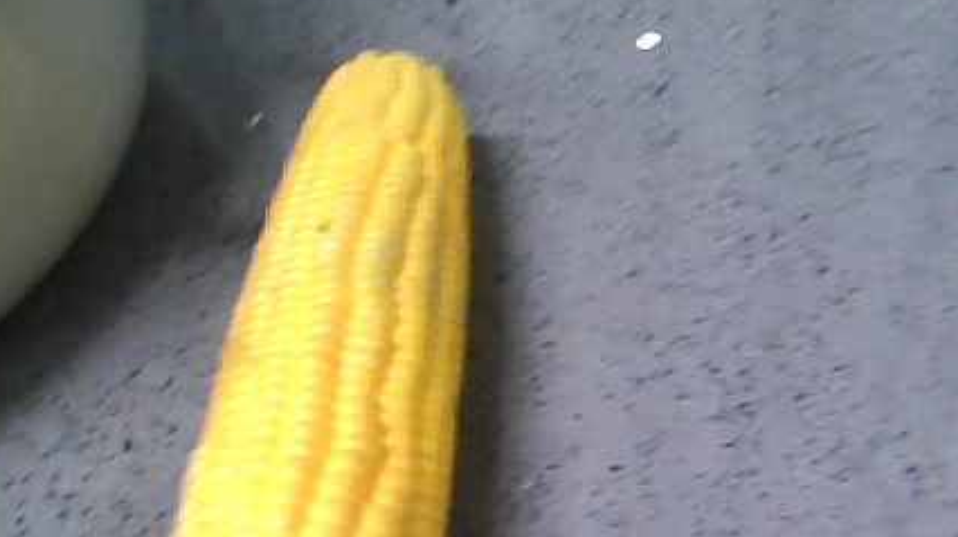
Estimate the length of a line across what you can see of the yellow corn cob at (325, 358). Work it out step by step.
True size ≈ 4.8 cm
Edge pixels: (226, 339), (460, 384)
Apparent size = √((460 − 226)² + (384 − 339)²) = 238 px
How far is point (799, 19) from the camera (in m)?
0.34
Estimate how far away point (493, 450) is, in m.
0.25
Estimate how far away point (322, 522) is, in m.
0.19
